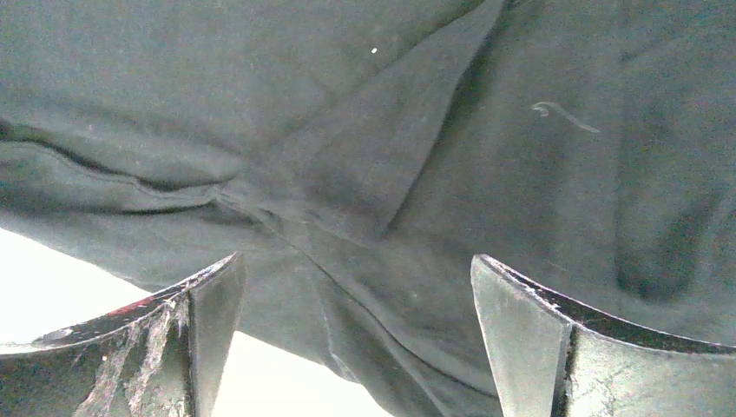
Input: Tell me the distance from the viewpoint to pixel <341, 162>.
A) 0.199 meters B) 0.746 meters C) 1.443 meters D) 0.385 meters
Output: A
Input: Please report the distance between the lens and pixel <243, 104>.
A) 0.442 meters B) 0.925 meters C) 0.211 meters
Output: C
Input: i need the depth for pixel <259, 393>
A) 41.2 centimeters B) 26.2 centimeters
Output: B
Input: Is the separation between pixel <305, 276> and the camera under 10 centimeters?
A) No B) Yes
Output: A
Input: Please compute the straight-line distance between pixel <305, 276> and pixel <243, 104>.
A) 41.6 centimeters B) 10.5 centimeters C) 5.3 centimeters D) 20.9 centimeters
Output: B
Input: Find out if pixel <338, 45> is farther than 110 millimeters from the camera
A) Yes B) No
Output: A
